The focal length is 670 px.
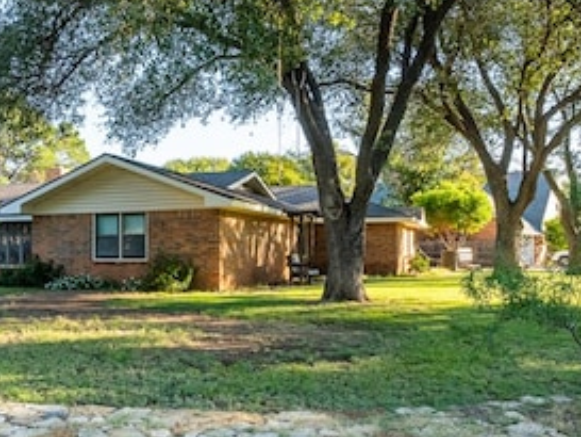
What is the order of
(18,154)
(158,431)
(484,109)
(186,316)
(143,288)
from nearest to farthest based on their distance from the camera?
(158,431) < (186,316) < (18,154) < (143,288) < (484,109)

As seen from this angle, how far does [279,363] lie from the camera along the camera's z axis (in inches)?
274

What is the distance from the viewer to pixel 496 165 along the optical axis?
20.6 meters

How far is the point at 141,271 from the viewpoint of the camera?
1773 cm

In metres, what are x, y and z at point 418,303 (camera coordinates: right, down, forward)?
(2.53, 1.78, 14.28)

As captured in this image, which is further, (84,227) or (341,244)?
(84,227)

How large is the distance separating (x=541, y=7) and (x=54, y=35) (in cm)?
1042

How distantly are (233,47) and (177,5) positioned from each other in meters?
2.05

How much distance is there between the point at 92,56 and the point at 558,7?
32.0 ft

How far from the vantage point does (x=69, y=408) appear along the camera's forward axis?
4.78 m

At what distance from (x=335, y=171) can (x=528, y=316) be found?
8972 millimetres

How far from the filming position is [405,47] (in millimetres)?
14075

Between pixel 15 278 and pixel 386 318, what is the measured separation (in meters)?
11.2

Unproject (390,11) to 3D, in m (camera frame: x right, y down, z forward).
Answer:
(1.66, -3.61, 12.42)

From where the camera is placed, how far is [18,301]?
13180 millimetres

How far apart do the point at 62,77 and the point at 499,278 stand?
9567 millimetres

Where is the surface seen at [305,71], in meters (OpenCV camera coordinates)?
(0.21, -2.86, 13.48)

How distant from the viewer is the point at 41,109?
12.4m

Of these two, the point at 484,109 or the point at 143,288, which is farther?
the point at 484,109

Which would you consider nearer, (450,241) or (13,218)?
(13,218)

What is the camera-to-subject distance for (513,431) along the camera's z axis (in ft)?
15.5

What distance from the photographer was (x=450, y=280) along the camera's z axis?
23883 millimetres

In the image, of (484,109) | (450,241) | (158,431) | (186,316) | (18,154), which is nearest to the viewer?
(158,431)
